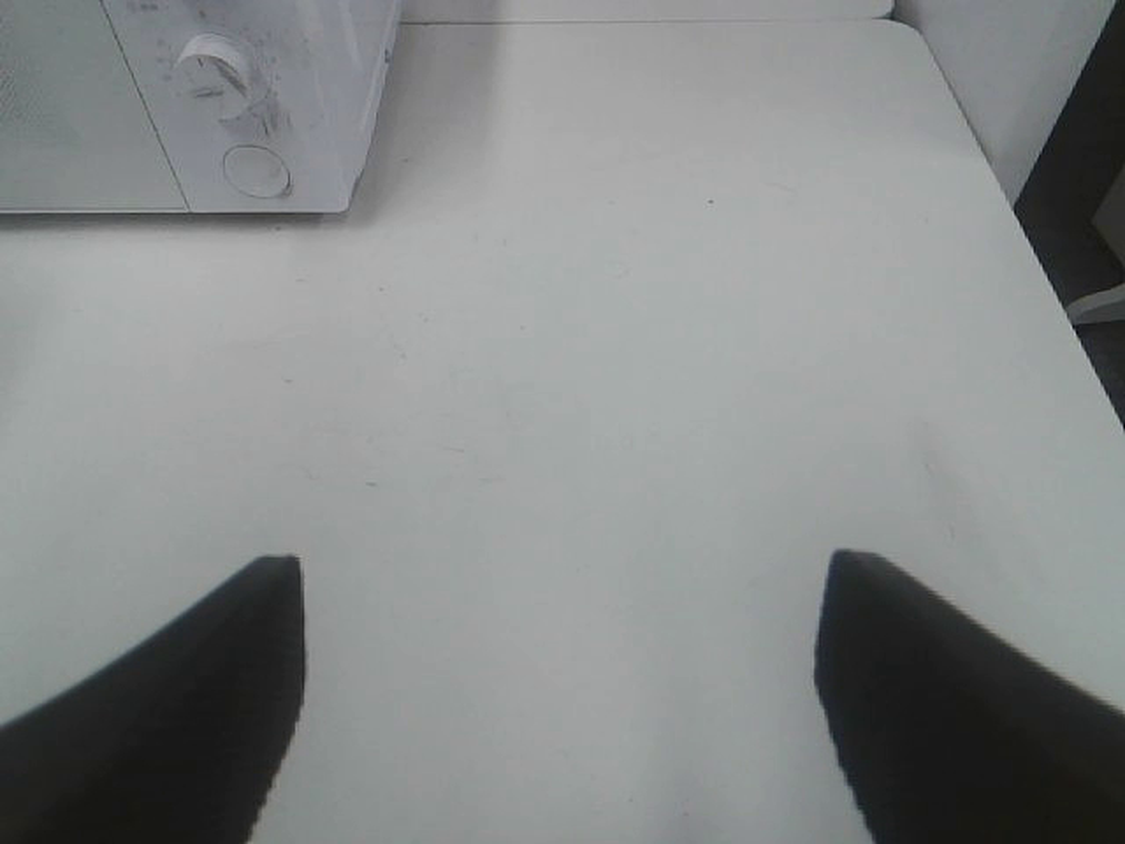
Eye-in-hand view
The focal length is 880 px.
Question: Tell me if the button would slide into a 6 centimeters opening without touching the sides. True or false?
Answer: true

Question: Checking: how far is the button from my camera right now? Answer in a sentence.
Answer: The button sits 49.1 centimeters from the camera.

